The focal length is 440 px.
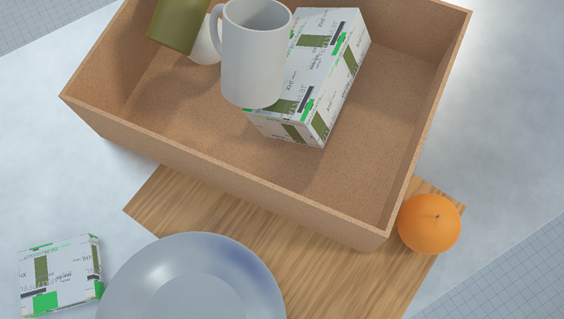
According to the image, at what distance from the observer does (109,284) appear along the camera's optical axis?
0.529 metres

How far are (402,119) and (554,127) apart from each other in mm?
206

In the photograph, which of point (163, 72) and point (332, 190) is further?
point (163, 72)

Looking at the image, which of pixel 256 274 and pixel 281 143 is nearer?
pixel 256 274

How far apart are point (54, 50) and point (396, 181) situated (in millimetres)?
539

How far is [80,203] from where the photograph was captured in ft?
1.936

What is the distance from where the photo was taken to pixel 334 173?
23.22 inches

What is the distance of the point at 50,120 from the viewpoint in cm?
63.4

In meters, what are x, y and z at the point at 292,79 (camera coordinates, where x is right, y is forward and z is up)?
(0.013, 0.552, 0.100)

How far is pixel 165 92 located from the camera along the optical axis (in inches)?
25.22

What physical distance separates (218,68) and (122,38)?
140 mm

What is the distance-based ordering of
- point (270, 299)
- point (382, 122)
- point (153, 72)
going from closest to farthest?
point (270, 299) → point (382, 122) → point (153, 72)

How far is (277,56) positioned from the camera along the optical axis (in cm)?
47.8

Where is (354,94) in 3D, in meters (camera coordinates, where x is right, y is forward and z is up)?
(0.104, 0.630, 0.092)

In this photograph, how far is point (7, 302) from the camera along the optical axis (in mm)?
549

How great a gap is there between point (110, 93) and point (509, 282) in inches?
47.30

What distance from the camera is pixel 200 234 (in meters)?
0.547

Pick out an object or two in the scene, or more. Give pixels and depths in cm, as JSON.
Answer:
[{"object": "mug", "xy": [251, 50], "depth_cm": 46.1}, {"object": "box", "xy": [60, 276], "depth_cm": 52.8}]
